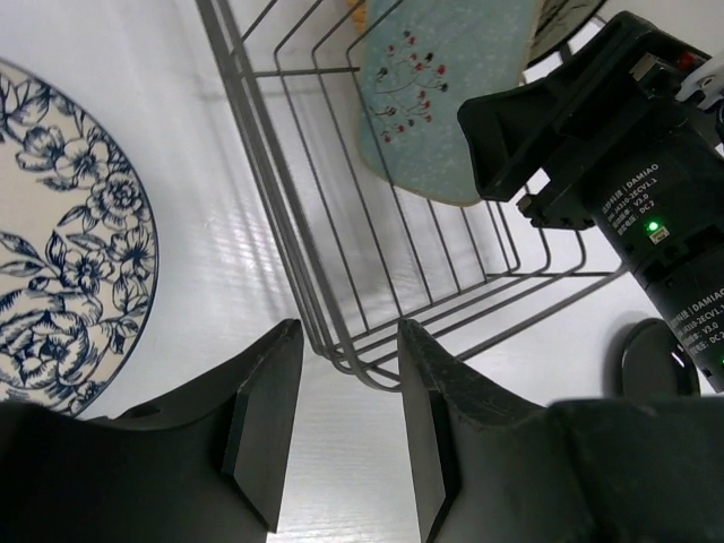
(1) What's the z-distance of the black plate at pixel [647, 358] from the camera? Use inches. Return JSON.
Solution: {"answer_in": 18.8}
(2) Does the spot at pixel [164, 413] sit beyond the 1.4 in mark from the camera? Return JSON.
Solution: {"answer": true}
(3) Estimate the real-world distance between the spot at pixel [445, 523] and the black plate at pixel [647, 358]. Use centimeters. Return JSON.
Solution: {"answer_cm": 50.1}
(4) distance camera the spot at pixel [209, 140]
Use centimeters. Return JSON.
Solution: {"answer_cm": 29.3}
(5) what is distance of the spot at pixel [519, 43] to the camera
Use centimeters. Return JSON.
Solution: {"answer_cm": 26.4}
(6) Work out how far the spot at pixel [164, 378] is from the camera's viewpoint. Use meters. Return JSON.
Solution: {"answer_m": 0.256}
